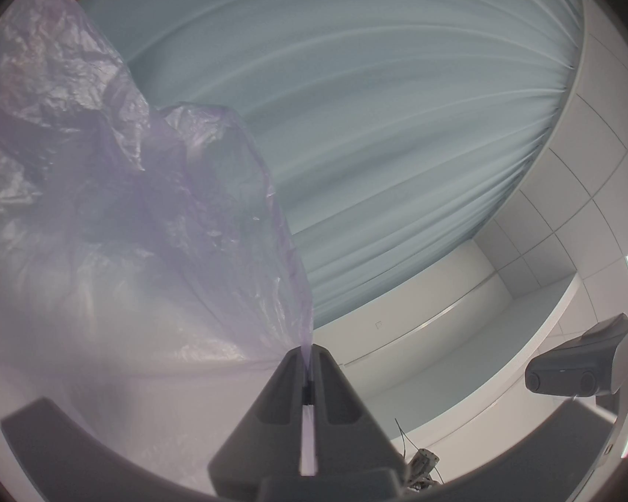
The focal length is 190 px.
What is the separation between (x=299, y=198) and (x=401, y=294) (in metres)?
2.009

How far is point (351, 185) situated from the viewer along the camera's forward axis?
48.7cm

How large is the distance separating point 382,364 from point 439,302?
987 mm

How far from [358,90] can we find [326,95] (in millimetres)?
65

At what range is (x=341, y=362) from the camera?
2027mm

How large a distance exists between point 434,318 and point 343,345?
1.120 metres

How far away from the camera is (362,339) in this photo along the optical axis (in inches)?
80.88

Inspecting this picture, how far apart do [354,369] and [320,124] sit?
239.7cm

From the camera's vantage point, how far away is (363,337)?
2056 mm

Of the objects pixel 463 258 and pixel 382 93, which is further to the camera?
pixel 463 258

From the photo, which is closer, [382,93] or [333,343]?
[382,93]

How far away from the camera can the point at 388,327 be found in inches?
80.51

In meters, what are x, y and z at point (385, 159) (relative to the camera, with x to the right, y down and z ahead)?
(0.196, -0.250, 0.478)

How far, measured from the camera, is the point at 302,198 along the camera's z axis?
0.482 meters

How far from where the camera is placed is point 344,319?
82.68 inches

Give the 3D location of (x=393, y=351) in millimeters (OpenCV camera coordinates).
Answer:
(932, 1173, 2000)

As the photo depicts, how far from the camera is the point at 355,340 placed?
205.8 cm

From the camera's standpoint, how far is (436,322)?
78.09 inches

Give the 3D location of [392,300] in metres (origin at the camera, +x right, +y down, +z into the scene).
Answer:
(0.903, 0.561, 2.077)

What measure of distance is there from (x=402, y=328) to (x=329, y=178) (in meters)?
2.125
